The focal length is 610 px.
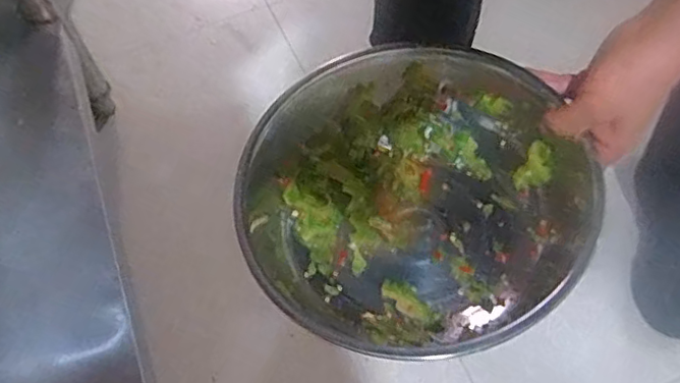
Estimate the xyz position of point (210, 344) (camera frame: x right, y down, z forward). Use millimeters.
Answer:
(-154, 182, 725)

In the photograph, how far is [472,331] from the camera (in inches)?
17.65

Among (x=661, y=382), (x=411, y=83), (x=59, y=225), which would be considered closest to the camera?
(x=411, y=83)

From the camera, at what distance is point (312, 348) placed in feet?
2.383

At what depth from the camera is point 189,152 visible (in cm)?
88.7

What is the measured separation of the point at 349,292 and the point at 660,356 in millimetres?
443

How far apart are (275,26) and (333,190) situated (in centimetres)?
56.2

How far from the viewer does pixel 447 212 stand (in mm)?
517

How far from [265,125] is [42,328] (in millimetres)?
302

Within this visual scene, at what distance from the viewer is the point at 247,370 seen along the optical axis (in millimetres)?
714

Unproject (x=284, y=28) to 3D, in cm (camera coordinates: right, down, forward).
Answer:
(-9.0, -26.7, 100.6)

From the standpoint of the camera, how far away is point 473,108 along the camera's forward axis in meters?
0.522

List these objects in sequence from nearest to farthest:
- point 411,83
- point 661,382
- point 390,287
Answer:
1. point 390,287
2. point 411,83
3. point 661,382

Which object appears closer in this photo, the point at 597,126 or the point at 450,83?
the point at 597,126

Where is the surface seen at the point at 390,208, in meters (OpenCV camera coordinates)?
(0.043, 0.014, 0.520)

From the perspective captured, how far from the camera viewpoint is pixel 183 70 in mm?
969

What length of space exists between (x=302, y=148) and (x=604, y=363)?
455 millimetres

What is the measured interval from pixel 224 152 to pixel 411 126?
40.9 centimetres

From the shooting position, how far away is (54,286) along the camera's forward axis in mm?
595

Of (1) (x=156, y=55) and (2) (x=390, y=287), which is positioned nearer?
(2) (x=390, y=287)

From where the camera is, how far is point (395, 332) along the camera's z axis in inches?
17.83

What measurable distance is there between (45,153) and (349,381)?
42.7cm
